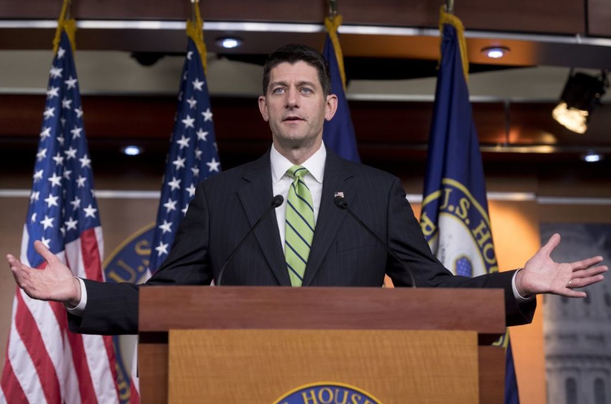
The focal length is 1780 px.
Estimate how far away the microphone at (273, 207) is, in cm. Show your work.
Opposite edges: (281, 195), (213, 284)
Real size across the line of sight ≈ 28.1 cm
Size in pixels = √((281 - 213)² + (284 - 195)²) = 112 px
Distance = focal length · real size / size in pixels = 1780 · 28.1 / 112 = 446.6 cm
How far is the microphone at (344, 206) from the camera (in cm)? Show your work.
Opposite edges: (334, 193), (416, 287)
Real size across the line of sight ≈ 30.9 cm
Size in pixels = √((416 - 334)² + (287 - 193)²) = 125 px
Distance = focal length · real size / size in pixels = 1780 · 30.9 / 125 = 440.0 cm
